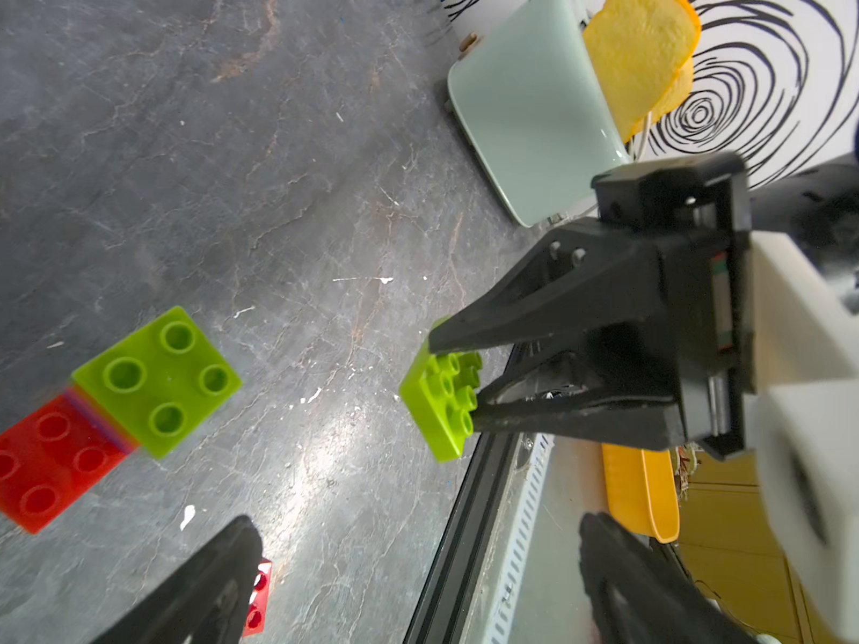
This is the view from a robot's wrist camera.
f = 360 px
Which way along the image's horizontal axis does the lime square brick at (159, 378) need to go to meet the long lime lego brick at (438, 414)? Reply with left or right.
right

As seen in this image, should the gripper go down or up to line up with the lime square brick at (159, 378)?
up

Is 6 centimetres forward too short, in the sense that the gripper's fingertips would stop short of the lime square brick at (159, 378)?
nope

